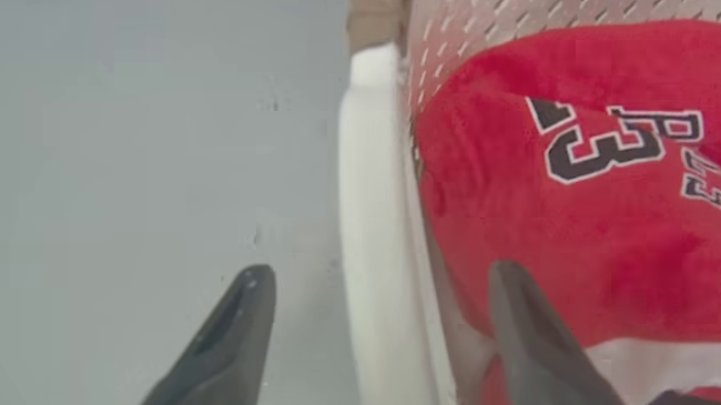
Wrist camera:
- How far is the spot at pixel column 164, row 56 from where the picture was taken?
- Somewhere near 28 centimetres.
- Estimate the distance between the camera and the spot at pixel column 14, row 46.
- The depth is 28 centimetres.
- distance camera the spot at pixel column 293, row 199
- 26 centimetres.
